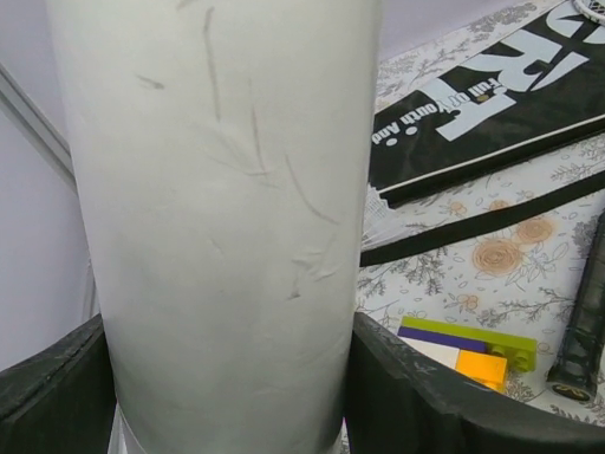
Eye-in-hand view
[request] If a portrait-mode effect kept the foreground crisp and blurred the background, which of the thin black strap at [485, 227] or the tube at [216, 53] would end up sharper?
[reply] The tube
[request] If the image centre were the origin and the x-axis pointed left, would the thin black strap at [485, 227]'s x value be negative or positive?
[reply] Negative
